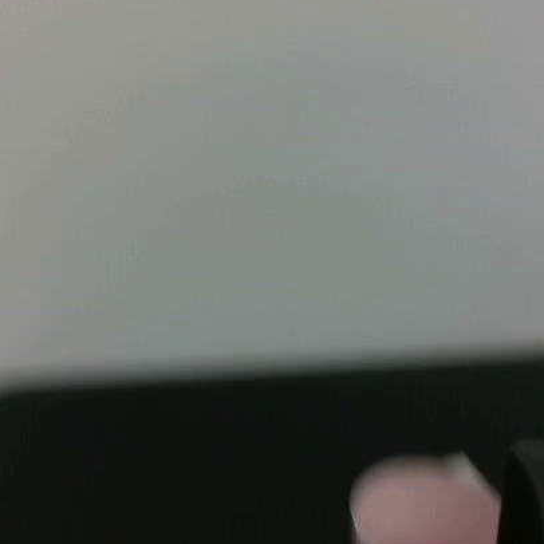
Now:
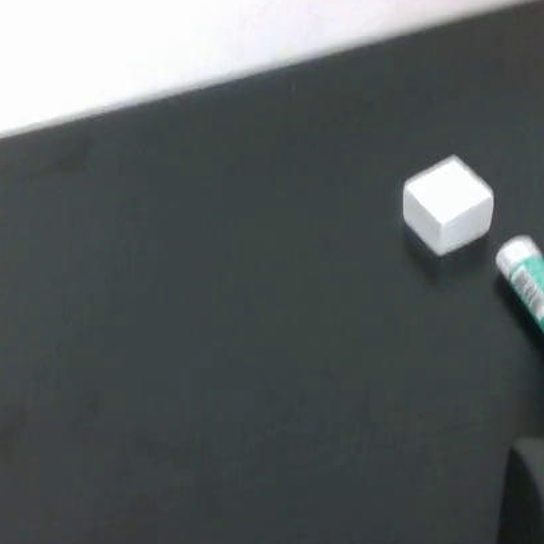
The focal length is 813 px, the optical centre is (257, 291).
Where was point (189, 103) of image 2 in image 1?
[251, 377]
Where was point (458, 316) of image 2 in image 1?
out of view
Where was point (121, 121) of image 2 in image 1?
[191, 381]
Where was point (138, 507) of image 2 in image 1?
out of view
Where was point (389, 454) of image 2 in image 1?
out of view
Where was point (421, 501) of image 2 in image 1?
out of view
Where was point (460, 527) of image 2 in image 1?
out of view
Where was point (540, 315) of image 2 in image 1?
out of view
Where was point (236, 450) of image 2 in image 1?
out of view
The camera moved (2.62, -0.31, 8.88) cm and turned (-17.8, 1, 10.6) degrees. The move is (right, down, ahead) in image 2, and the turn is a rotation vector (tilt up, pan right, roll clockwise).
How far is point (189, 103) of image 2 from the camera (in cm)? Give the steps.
Same point in image 1: (251, 377)
Lens distortion: small
Without the rotation = (251, 377) rotated by (17.8, -1, -10.6) degrees = (229, 124)
Shift in x = 229 − 189 = 40 px
Pixels from centre = 229 − 257 = -28 px
Depth = (focal length × move right − pixels from centre × move ahead) / shift = (813 × 2.62 − (-28) × 8.88) / 40 = (2130.06 − (-248.64)) / 40 = 2378.7 / 40 = 59.5 cm
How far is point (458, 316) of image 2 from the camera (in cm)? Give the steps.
Same point in image 1: out of view, so can't triangulate
Depth by eye ≈ 43.7 cm
